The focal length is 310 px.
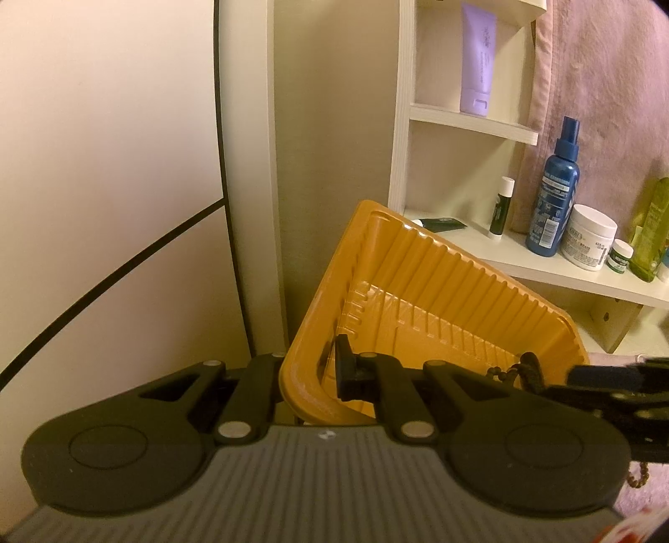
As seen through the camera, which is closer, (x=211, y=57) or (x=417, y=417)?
(x=417, y=417)

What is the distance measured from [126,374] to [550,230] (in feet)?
1.528

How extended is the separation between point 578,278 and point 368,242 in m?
0.233

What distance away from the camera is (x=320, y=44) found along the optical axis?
0.297m

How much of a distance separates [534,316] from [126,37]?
0.469 meters

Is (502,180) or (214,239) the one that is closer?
(502,180)

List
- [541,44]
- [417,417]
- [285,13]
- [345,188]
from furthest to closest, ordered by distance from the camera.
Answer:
[345,188] → [285,13] → [541,44] → [417,417]

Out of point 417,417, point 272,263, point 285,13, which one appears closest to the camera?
point 417,417

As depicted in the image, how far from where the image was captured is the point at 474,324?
282 mm

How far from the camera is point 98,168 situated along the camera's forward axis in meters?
0.196

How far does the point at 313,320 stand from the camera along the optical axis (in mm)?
126

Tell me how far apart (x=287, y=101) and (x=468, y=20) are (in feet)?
0.759

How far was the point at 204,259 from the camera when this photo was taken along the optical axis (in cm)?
36.7

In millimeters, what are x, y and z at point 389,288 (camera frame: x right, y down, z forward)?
(58, 21, 281)

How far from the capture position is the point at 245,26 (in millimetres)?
266

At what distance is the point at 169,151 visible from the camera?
0.272 metres

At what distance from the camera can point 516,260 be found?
0.279 m

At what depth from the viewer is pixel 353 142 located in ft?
1.179

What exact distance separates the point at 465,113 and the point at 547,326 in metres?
0.232

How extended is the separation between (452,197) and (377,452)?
0.350m

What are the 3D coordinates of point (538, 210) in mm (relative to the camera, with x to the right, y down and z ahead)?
(229, -59, 277)

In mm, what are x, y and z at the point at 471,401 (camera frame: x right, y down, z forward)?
(36, 34, 66)
